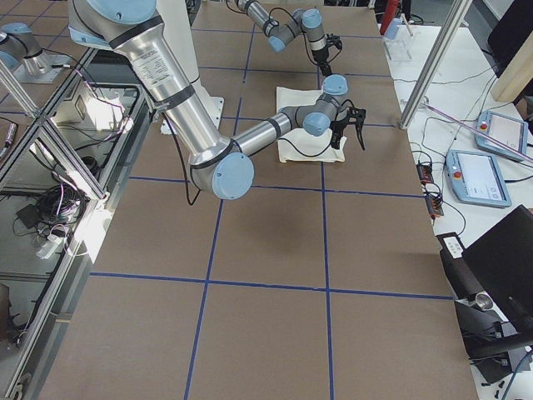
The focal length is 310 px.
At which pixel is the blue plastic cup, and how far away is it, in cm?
(391, 32), 196.9 cm
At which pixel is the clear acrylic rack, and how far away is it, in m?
(400, 48), 1.975 m
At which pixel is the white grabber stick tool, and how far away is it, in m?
(425, 102), 1.666 m
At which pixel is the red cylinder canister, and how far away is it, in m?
(390, 12), 2.006 m
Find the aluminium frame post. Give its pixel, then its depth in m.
(456, 13), 1.013 m
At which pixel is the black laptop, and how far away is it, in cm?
(500, 264), 87.8 cm
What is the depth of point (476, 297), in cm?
105.3
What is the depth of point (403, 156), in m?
1.343
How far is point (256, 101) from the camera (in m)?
1.552
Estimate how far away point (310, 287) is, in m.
1.010
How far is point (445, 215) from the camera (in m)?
1.286
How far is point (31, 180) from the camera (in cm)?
215.7
